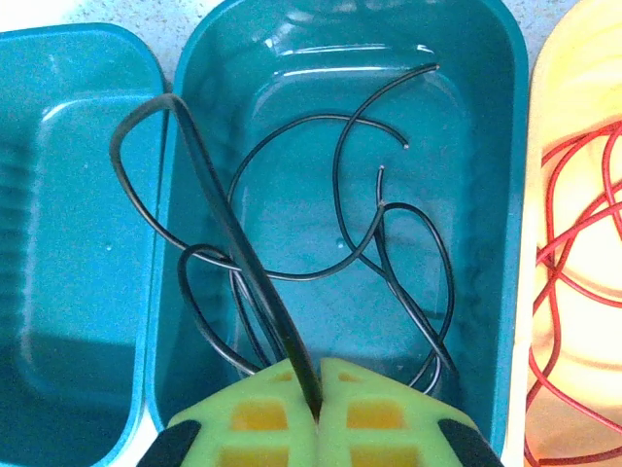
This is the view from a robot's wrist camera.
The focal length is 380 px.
Operator: How far back from the lens is the spot at pixel 457,99?
Robot: 216 mm.
Operator: what's the real distance the spot at pixel 373,292 to the spot at pixel 219,309
Robot: 96 mm.
Operator: Quick one: depth of the spot at pixel 373,292?
Robot: 225 mm.
Operator: what is distance of the spot at pixel 426,135 to the camera
Robot: 222 mm.
Operator: distance camera the spot at pixel 189,402
Robot: 204 mm.
Operator: Tell me the distance from the viewpoint to the spot at pixel 363,307.
Robot: 226 mm.
Operator: What's the z-distance of the spot at pixel 219,309 from the camera?
Robot: 236 mm.
